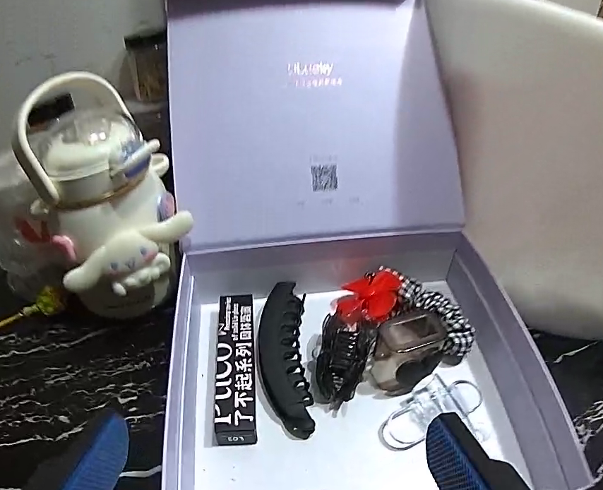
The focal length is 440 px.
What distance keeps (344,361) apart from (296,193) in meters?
0.127

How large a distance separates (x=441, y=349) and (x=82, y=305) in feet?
0.990

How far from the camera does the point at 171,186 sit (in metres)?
0.324

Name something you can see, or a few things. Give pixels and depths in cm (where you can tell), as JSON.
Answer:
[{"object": "smoky cube", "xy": [406, 359], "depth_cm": 25.9}, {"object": "clear plastic clip", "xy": [431, 412]}, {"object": "black lipstick carton", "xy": [236, 370], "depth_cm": 27.2}, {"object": "checked scrunchie", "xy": [445, 313], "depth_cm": 29.2}, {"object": "big white foam slab", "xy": [579, 172], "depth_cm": 25.6}, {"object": "red propeller", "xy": [371, 296], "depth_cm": 31.2}]

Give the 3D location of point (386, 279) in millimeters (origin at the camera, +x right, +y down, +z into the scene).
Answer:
(64, 25, 320)

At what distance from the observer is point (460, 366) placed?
0.293 m

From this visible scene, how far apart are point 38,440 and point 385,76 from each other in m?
0.383

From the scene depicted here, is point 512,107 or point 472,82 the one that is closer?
point 512,107

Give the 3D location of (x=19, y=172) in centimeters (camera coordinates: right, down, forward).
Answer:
(-22.1, -6.4, 28.9)

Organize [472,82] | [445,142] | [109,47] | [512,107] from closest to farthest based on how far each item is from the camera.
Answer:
[512,107] → [472,82] → [445,142] → [109,47]

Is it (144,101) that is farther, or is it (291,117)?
(144,101)

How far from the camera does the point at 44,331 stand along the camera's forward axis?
0.327 m

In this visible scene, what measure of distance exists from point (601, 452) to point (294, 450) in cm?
22.4

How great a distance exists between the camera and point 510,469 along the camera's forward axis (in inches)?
3.15

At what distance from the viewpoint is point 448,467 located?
9.4 cm

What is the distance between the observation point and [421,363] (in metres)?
0.265

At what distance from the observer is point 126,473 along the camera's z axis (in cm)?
23.2

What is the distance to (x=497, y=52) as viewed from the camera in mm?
265
